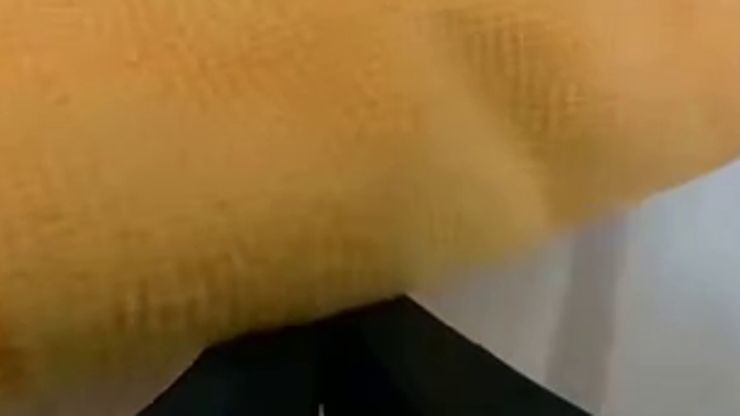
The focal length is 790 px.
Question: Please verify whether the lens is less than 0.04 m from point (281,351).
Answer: no

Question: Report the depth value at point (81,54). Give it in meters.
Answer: 0.083 m

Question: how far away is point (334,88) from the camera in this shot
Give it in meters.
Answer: 0.091 m

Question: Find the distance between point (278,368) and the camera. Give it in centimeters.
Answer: 7.1 cm

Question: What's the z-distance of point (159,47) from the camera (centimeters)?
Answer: 8.6 cm

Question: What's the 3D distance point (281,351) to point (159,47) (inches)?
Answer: 1.4 in

